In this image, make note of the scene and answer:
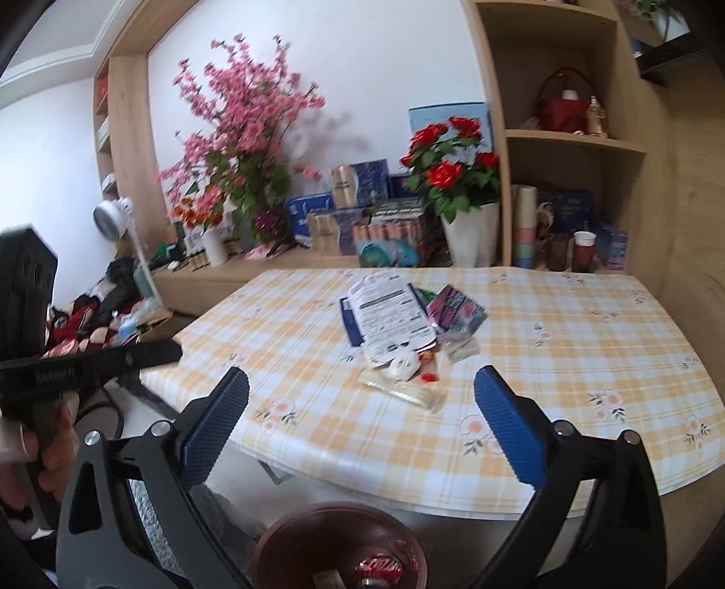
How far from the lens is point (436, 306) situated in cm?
47.5

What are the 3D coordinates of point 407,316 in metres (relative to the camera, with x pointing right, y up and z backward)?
(0.075, -0.037, -0.468)

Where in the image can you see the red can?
[378, 567]

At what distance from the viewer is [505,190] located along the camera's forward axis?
0.58 meters

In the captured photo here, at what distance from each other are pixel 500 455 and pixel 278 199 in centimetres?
130.3

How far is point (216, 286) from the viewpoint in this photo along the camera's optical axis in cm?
116.9

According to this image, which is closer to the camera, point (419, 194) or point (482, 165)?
point (482, 165)

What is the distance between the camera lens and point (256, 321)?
2.069 feet

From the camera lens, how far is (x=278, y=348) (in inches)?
20.47

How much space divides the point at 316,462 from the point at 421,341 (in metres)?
0.24

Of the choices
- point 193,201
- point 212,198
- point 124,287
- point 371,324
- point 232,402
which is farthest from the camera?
point 124,287

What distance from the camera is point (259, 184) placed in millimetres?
1134

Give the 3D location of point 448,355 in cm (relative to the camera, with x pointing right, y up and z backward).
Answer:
(13.4, -9.5, -41.9)

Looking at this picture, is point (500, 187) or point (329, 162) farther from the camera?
point (329, 162)

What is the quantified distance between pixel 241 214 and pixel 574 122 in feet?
4.55

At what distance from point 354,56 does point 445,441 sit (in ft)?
4.10

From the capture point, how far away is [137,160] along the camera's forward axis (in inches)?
55.31

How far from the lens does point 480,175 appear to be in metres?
0.59
